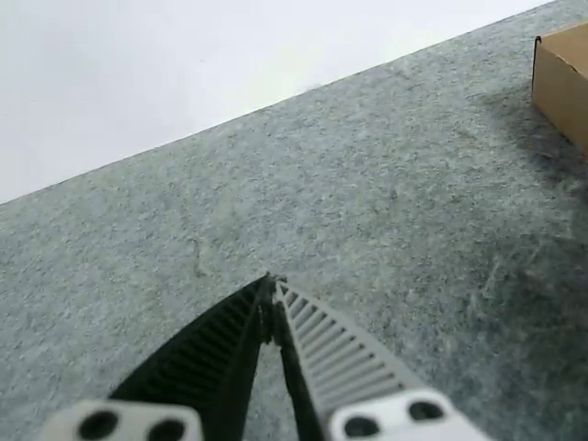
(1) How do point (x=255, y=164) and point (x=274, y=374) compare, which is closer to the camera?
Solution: Point (x=274, y=374).
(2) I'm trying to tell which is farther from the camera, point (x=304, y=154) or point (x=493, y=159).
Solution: Point (x=304, y=154).
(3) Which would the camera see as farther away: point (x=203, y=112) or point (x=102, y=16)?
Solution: Point (x=203, y=112).
